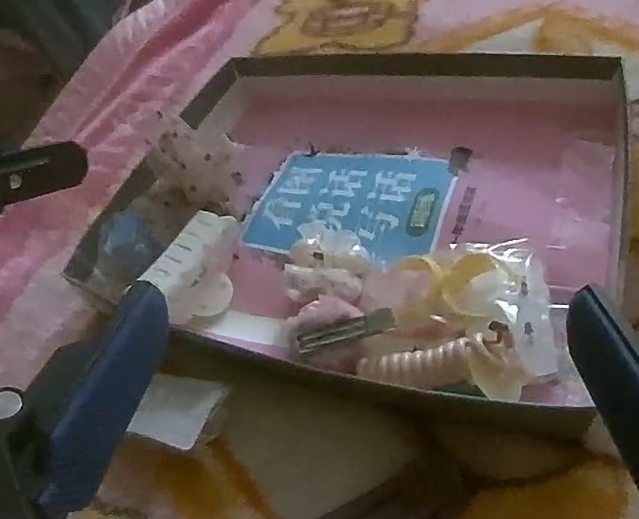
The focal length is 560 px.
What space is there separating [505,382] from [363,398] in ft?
0.21

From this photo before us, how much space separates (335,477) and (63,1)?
0.53 metres

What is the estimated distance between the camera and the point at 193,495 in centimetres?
24.6

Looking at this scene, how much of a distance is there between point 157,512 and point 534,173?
0.27m

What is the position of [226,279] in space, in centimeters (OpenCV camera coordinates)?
(-5.5, 1.3, 32.6)

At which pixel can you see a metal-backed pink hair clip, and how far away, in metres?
[341,328], 0.250 metres

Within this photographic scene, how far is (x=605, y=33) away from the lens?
0.36 metres

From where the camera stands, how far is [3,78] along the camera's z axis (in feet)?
1.87

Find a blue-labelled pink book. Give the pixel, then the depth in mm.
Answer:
(355, 215), 326 mm

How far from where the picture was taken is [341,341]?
0.25m

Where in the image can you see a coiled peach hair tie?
(427,359)

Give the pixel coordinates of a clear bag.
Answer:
(463, 282)

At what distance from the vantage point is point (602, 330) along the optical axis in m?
0.10

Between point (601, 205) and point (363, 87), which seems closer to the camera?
point (601, 205)

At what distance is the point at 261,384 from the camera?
27.8cm

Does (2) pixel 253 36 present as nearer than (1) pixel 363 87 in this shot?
No

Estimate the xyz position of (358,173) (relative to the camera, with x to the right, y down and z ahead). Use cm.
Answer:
(2.5, -5.4, 34.6)

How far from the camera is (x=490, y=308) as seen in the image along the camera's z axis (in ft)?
0.76

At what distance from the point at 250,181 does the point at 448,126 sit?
0.14m

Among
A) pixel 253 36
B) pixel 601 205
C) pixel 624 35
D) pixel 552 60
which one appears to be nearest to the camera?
pixel 601 205

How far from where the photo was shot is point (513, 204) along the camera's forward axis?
0.965 ft
